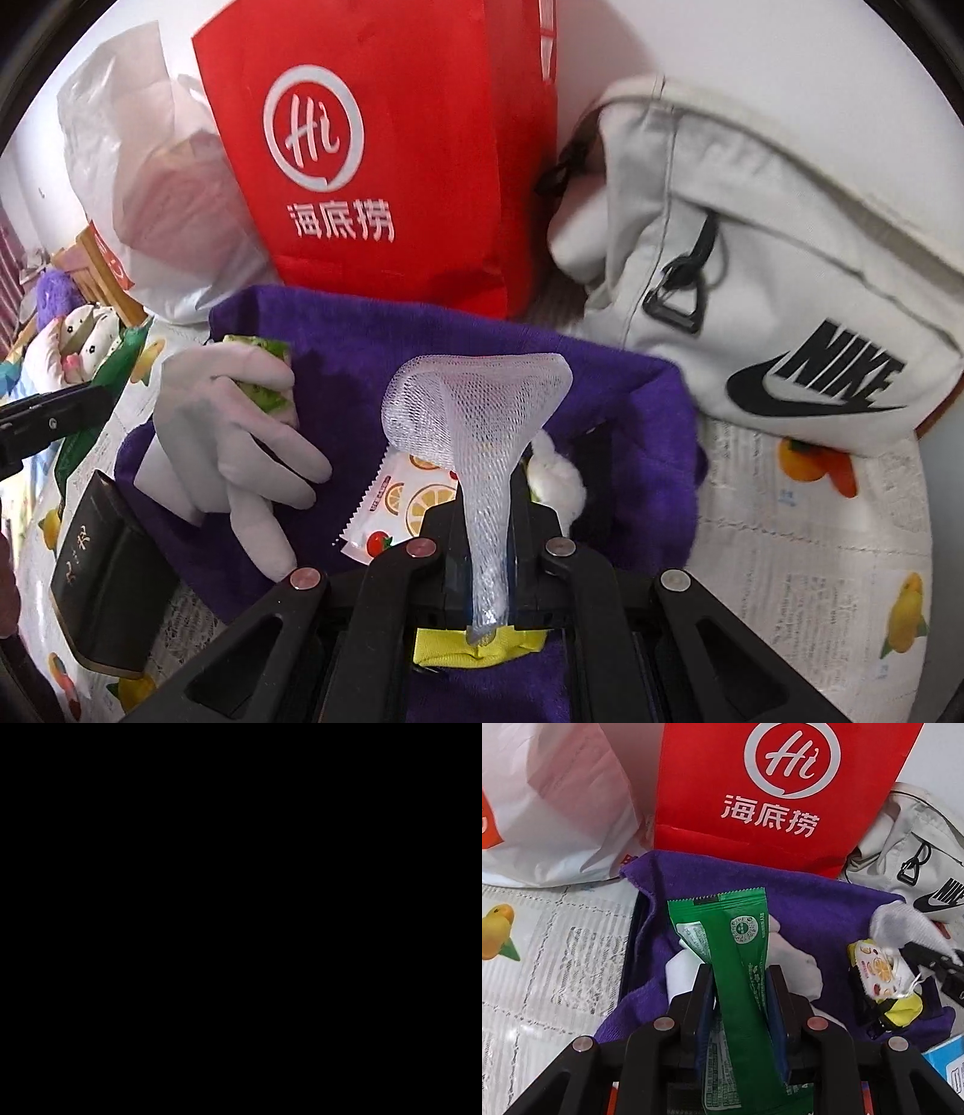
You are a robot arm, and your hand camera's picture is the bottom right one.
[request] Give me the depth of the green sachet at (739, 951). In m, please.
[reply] approximately 0.13 meters
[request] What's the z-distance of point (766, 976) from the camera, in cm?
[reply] approximately 11 centimeters
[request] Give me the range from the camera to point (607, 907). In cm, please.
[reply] approximately 25 centimeters
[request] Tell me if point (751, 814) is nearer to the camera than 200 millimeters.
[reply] no
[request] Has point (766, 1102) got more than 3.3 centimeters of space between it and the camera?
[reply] yes
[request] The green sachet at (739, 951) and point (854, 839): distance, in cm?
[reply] approximately 22 centimeters
